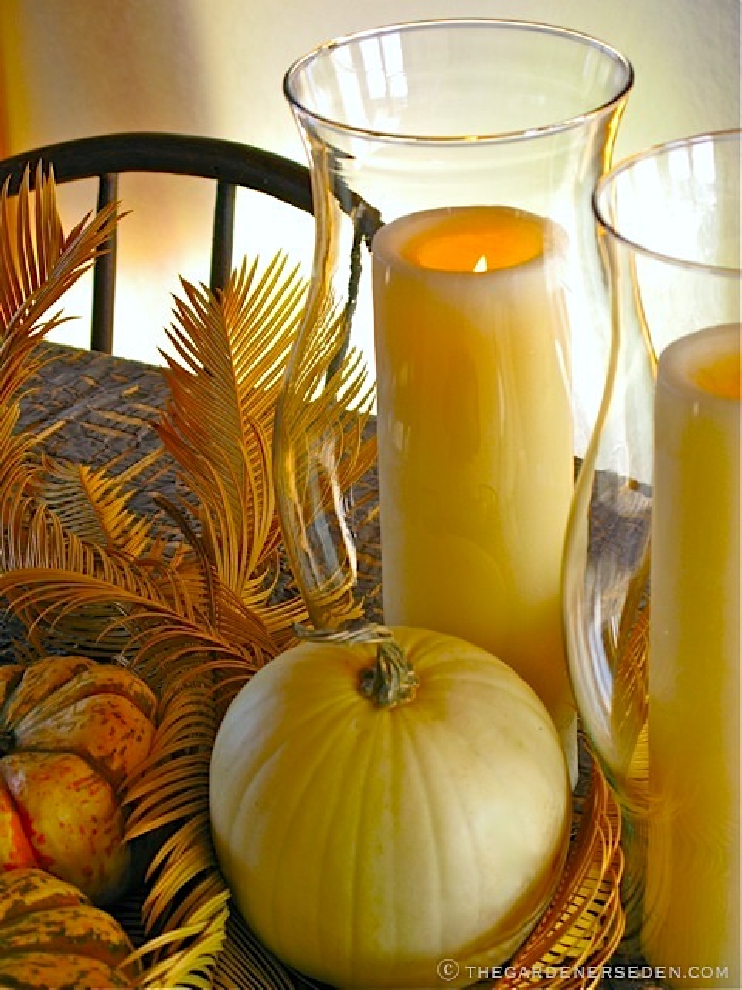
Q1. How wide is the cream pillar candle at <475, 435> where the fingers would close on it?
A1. about 7.7 cm

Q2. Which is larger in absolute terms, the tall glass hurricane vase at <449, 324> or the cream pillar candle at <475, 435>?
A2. the tall glass hurricane vase

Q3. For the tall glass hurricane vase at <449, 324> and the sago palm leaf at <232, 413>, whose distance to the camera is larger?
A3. the sago palm leaf

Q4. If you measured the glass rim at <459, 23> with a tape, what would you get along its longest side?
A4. about 14.8 cm

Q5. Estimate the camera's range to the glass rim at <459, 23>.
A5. about 92.8 cm

